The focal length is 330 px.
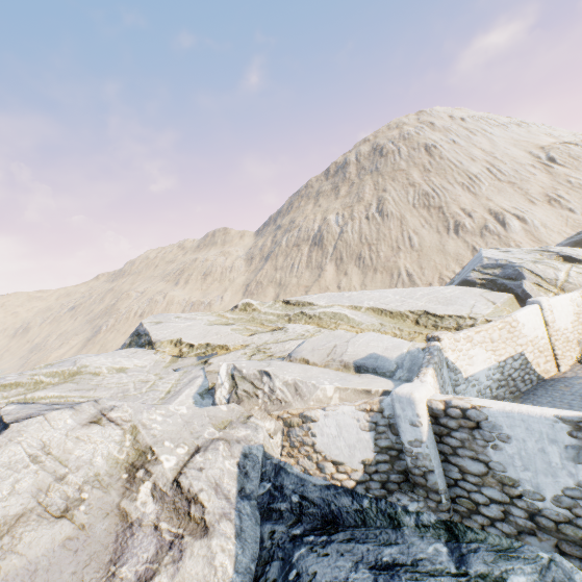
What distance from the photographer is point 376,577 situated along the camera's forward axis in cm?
460

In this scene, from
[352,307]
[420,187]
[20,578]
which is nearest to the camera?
[20,578]

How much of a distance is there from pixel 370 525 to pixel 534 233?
5225cm

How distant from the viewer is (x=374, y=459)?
7.63 meters

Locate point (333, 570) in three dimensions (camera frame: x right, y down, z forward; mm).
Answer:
(587, 3835, 4753)

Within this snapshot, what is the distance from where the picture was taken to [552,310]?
14952mm

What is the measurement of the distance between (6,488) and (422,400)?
735 cm

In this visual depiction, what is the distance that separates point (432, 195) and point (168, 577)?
65.2 metres

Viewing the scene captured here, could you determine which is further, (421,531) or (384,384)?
(384,384)

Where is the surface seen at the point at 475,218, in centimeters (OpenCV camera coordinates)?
(2876, -1144, 5181)

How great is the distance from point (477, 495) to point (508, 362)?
29.0 ft

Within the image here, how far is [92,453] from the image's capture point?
6.22 meters

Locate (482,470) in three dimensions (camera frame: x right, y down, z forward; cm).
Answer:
(352, 328, 629)

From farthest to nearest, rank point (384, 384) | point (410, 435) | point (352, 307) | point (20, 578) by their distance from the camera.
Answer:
point (352, 307)
point (384, 384)
point (410, 435)
point (20, 578)

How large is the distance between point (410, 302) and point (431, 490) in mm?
12965

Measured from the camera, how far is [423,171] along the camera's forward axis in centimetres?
6735

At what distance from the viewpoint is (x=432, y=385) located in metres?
8.59

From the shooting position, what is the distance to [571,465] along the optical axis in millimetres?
5264

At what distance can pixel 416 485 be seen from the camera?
281 inches

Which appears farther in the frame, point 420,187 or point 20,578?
point 420,187

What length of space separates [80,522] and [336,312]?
13.9 m

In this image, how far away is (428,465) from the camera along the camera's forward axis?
22.5 feet
